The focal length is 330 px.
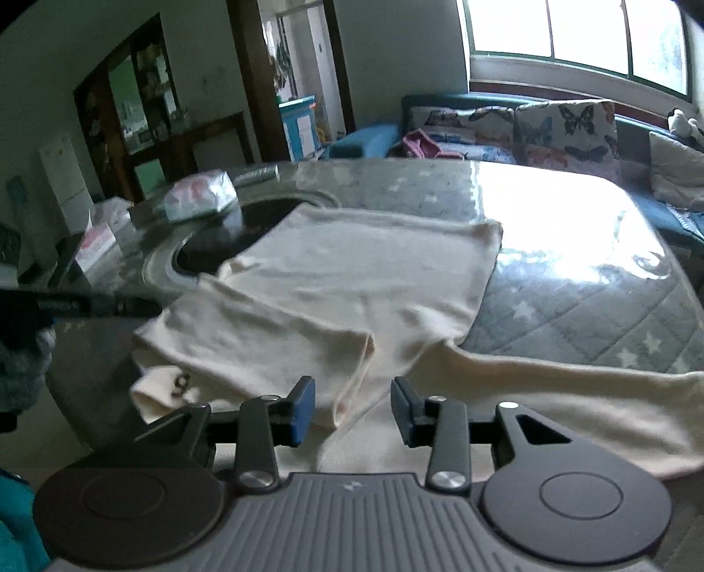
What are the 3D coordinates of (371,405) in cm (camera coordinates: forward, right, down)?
(19.6, 1.1, 6.1)

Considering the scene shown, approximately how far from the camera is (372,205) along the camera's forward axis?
0.46m

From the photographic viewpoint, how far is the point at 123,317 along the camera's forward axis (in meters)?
0.33

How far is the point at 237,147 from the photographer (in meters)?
2.22

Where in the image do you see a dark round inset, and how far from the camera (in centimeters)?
(207,242), 45.5 centimeters

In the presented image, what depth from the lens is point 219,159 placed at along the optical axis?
2.31 meters

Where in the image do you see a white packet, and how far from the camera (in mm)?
(200, 198), 512 mm

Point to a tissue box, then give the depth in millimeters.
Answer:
[95,247], 485 millimeters

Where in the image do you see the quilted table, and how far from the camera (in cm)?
(572, 308), 24.2 cm

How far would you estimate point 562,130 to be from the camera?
126.5 cm

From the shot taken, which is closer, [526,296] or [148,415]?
[148,415]

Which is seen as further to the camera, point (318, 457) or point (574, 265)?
point (574, 265)

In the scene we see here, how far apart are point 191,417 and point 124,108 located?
4.63 metres

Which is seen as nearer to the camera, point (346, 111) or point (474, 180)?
point (474, 180)

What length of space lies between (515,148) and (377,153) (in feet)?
2.54

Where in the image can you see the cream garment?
(352,282)

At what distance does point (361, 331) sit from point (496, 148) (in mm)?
1633

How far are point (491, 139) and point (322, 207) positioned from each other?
1.46 metres

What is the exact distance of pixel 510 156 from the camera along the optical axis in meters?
1.42

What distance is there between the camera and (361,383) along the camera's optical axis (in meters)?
0.21

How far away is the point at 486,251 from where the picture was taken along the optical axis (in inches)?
12.69

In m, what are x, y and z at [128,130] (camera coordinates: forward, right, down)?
(2.965, -2.848, -2.242)
